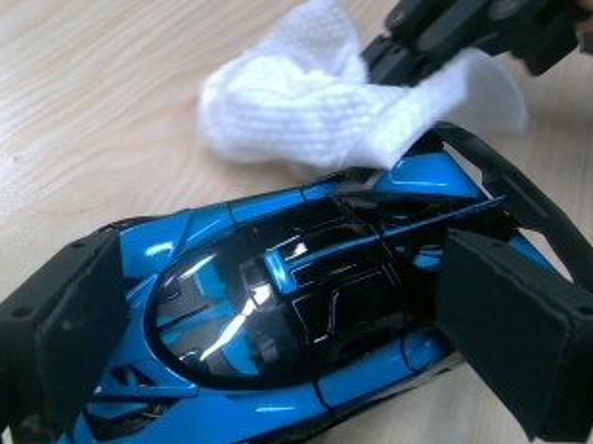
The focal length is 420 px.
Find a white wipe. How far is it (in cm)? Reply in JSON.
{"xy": [293, 110], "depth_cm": 14.0}
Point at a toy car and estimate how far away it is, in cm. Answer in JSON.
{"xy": [282, 333], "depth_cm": 9.4}
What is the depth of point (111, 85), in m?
0.186
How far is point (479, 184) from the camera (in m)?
0.132
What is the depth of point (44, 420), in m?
0.060
